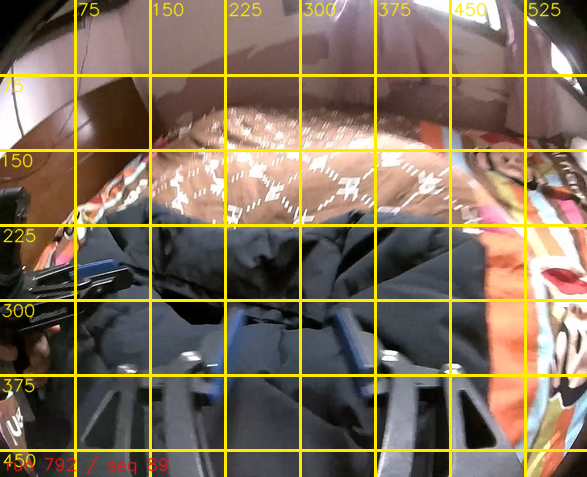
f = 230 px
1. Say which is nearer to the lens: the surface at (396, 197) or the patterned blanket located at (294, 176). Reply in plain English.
The surface at (396, 197).
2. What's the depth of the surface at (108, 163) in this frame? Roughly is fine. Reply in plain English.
I'd estimate 29 inches.
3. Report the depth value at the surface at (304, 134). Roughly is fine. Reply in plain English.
Looks like 21 inches.
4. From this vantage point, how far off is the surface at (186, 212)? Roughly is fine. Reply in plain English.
Estimated at 13 inches.
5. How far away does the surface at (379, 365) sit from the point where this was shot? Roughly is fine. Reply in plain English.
That's 3 inches.
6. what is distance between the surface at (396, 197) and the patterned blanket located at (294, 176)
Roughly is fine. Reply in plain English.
That's roughly 6 inches.
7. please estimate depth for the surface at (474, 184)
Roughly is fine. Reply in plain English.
Approximately 8 inches.
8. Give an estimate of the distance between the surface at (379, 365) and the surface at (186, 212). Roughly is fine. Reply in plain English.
Estimated: 13 inches.
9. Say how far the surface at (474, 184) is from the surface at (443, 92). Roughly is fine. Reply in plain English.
I get 26 inches.
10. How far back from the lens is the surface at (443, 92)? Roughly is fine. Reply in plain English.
Roughly 20 inches.
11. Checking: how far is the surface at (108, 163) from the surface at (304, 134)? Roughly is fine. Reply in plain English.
Around 36 inches.
